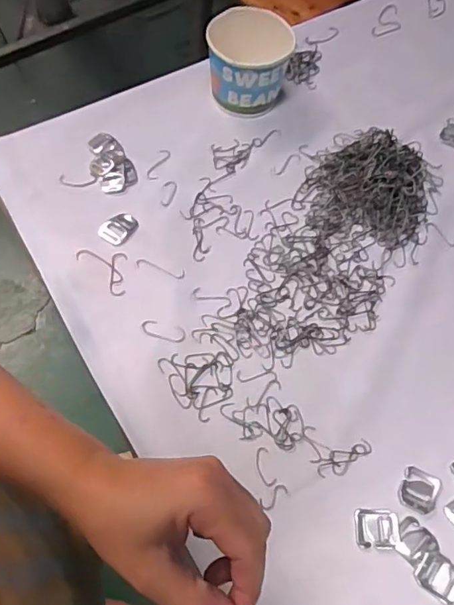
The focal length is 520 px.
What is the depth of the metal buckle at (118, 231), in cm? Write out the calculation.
Edge pixels: (130, 214), (106, 242)
True span ≈ 3.8 cm
Span in the image = √((130 − 106)² + (242 − 214)²) = 37 px
Distance = focal length × true span / span in the image = 520 × 3.8 / 37 = 53.4 cm
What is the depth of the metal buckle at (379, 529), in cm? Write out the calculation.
Edge pixels: (354, 529), (399, 529)
True span ≈ 3.6 cm
Span in the image = 399 − 354 = 45 px
Distance = focal length × true span / span in the image = 520 × 3.6 / 45 = 41.6 cm
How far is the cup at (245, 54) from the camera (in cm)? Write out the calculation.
Edge pixels: (250, 6), (250, 115)
True span ≈ 12.4 cm
Span in the image = 115 − 6 = 109 px
Distance = focal length × true span / span in the image = 520 × 12.4 / 109 = 59.2 cm
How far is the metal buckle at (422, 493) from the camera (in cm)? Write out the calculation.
Edge pixels: (400, 483), (437, 499)
True span ≈ 3.4 cm
Span in the image = √((437 − 400)² + (499 − 483)²) = 40 px
Distance = focal length × true span / span in the image = 520 × 3.4 / 40 = 44.2 cm
